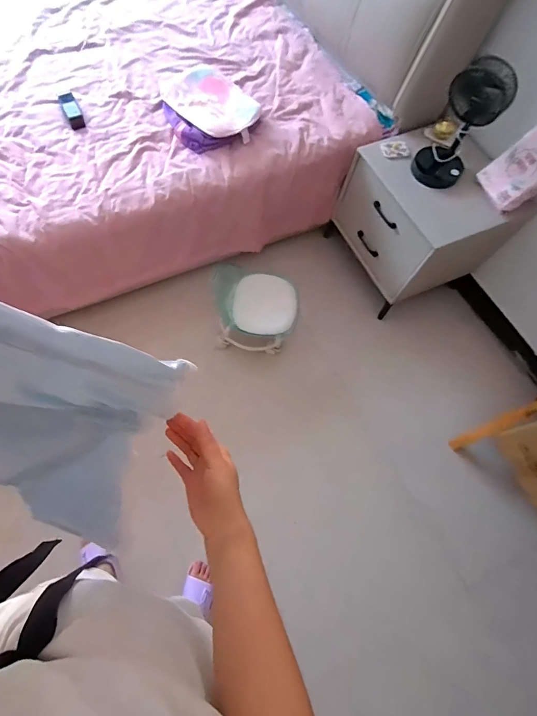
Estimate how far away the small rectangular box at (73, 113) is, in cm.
132.6
